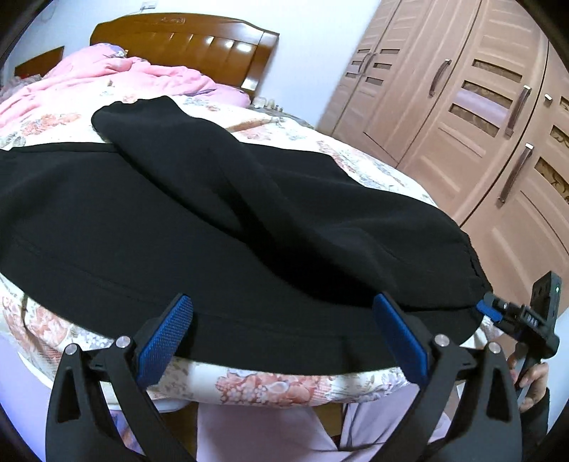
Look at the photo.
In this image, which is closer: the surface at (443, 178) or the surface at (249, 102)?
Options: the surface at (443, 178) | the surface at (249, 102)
the surface at (443, 178)
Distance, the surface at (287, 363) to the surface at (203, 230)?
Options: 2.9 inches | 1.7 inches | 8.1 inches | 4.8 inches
4.8 inches
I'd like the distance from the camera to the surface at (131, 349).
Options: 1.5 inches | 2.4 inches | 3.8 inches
2.4 inches
